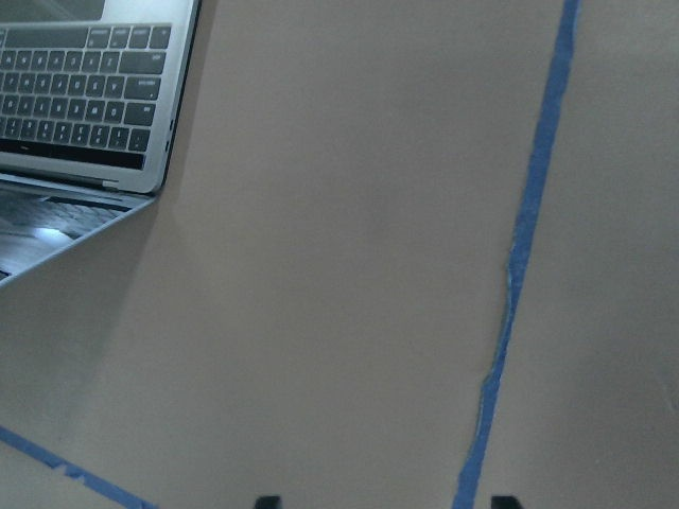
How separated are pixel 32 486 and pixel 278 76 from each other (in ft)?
1.13

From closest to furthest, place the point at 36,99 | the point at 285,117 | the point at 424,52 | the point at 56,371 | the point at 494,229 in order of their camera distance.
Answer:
the point at 494,229, the point at 424,52, the point at 285,117, the point at 56,371, the point at 36,99

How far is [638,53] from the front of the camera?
243 millimetres

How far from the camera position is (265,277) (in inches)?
12.07

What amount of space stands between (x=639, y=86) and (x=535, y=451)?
0.617 feet

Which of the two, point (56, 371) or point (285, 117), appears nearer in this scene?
point (285, 117)

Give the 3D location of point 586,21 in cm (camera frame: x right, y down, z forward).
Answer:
(12.7, -12.0, 25.3)

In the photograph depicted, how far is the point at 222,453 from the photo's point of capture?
12.06 inches

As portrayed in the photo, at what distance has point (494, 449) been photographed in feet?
0.82

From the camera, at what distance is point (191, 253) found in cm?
32.8

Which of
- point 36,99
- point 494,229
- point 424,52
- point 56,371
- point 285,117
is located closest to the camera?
point 494,229

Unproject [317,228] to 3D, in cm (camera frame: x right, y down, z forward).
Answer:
(-1.4, -1.5, 29.7)

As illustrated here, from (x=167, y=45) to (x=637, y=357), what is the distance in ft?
1.13

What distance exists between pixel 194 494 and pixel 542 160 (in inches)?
11.31

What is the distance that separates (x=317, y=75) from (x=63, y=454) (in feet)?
1.05

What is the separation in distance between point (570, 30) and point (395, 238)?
0.14m

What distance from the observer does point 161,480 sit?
0.32m

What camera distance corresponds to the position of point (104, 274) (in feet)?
1.16

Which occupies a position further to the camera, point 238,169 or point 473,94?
point 238,169

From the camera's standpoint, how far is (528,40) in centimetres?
26.2

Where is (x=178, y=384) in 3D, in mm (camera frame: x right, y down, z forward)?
(-106, 86, 322)

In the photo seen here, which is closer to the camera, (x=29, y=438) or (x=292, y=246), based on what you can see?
(x=292, y=246)

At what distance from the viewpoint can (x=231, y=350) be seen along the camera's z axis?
0.31 meters
